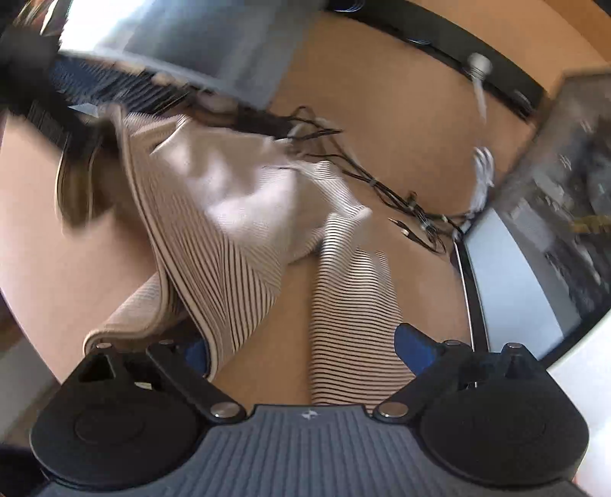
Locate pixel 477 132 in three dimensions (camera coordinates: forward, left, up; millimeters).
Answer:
(444, -311, 237)

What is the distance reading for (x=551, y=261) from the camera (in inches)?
14.31

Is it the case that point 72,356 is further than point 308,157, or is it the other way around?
point 308,157

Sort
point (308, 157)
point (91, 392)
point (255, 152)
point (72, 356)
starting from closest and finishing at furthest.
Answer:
point (91, 392) < point (72, 356) < point (255, 152) < point (308, 157)

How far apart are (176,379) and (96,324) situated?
148mm

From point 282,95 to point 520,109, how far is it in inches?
18.08

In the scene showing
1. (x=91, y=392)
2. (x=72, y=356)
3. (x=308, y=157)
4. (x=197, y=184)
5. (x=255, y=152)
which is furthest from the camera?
(x=308, y=157)

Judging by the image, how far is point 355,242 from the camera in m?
0.297

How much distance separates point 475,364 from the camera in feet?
0.245

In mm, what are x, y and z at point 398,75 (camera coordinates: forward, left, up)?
(435, -158, 330)

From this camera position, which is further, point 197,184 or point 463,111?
point 463,111

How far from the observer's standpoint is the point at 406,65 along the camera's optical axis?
0.421 meters

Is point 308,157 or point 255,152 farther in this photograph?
point 308,157

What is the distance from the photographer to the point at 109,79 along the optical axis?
358 mm

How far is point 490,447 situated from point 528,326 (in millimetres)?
259

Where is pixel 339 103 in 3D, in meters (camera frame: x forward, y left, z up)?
(0.487, -0.053, 0.289)

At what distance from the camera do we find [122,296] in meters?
0.186

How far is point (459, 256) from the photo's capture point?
45.9 cm

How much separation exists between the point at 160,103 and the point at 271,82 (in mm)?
203

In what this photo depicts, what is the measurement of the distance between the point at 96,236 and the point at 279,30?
0.330m

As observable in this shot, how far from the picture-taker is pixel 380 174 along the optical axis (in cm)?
53.8

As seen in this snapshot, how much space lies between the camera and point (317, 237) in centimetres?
29.8

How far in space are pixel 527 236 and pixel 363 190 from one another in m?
0.324
